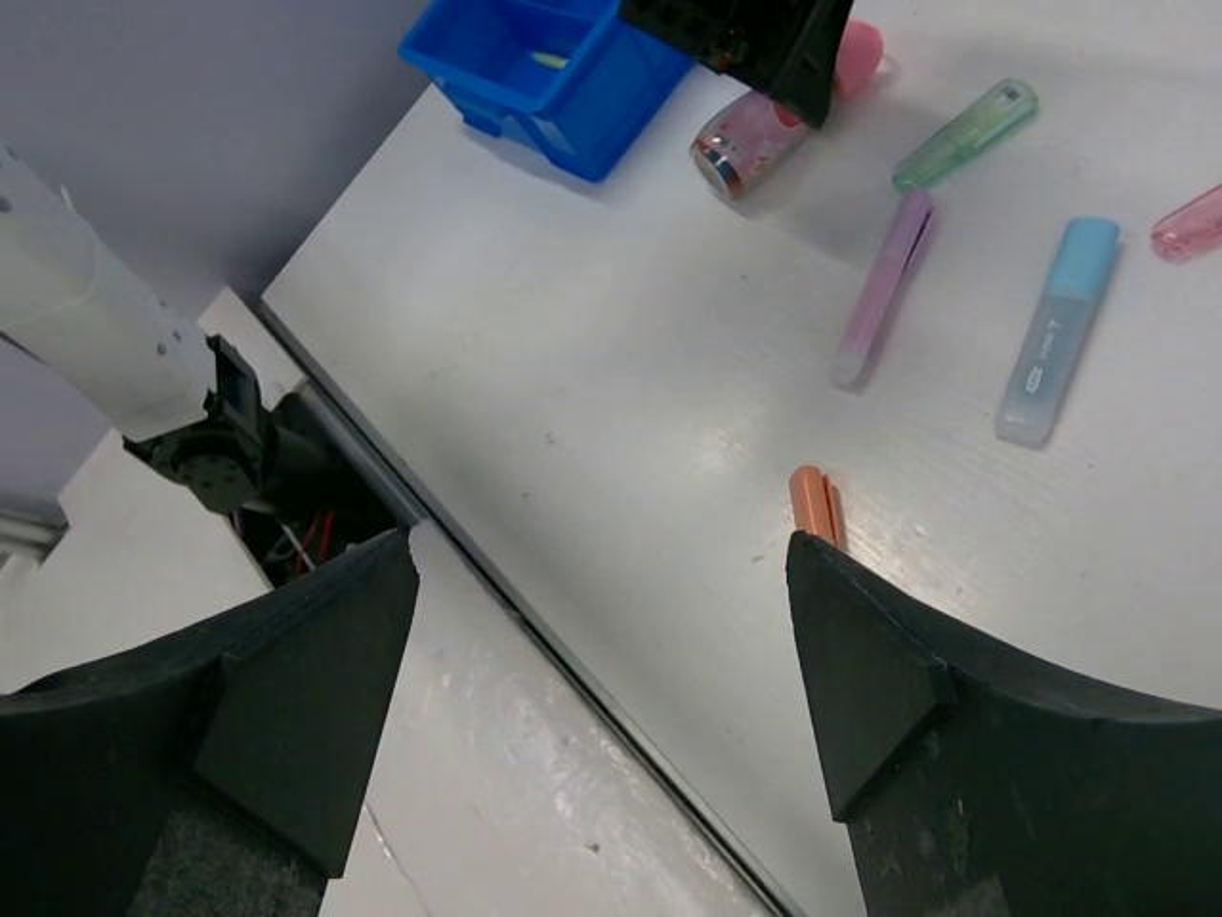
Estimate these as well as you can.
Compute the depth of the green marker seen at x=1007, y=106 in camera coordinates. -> 41.1 cm or so.
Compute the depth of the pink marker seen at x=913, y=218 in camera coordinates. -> 40.6 cm or so.
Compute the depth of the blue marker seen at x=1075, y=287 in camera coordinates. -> 35.7 cm or so.
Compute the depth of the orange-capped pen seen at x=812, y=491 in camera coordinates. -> 37.7 cm or so.
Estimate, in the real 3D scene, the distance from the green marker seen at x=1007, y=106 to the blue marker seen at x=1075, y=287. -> Looks like 12.5 cm.
